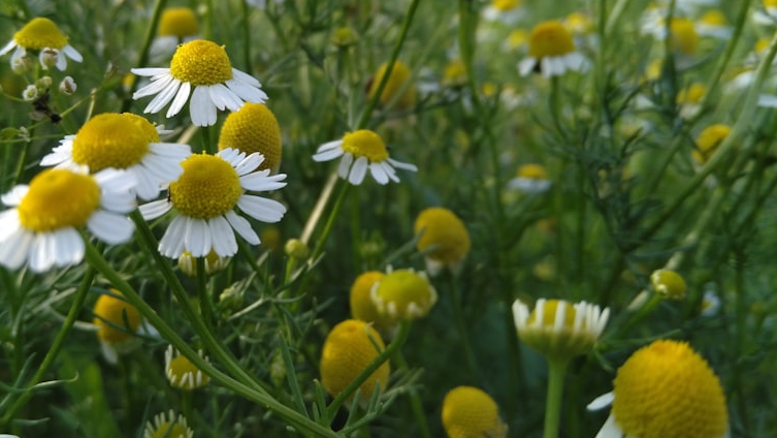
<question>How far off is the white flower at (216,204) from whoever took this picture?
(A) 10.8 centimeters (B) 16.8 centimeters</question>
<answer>(B)</answer>
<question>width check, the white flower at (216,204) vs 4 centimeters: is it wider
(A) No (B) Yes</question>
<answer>(A)</answer>
